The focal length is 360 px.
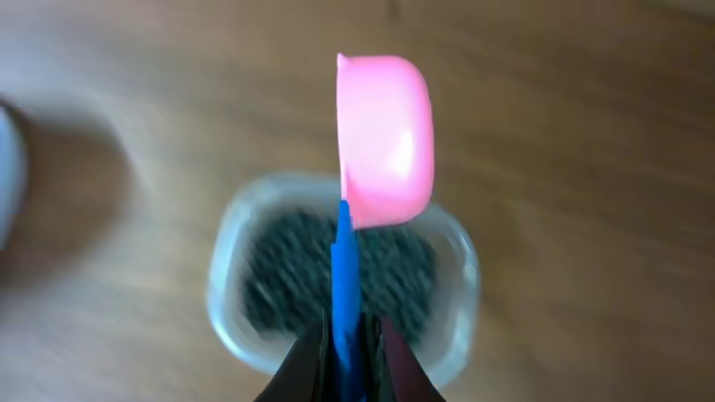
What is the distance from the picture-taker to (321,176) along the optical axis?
1.007 ft

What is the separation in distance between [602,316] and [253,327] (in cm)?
29.3

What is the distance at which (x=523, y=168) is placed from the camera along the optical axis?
331 millimetres

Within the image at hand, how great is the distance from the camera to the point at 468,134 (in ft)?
1.088

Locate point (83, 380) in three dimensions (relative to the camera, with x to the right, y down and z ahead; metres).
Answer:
(-0.194, 0.129, 0.257)

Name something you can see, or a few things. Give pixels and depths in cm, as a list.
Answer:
- pink scoop (385,140): 12.6 cm

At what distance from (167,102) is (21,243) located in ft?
0.497

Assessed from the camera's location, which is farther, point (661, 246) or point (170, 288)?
point (661, 246)

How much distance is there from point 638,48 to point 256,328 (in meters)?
0.457

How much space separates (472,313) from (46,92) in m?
0.370

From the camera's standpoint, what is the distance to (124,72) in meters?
0.305

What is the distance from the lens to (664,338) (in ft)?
1.031

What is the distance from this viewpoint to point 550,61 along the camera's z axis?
359 millimetres

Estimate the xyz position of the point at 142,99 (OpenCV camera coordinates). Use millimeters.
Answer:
(-178, -84, 302)

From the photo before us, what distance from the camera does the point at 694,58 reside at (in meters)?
0.382

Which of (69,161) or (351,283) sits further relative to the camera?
(69,161)

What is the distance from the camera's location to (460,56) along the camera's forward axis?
13.69 inches

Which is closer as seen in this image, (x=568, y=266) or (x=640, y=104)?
(x=568, y=266)
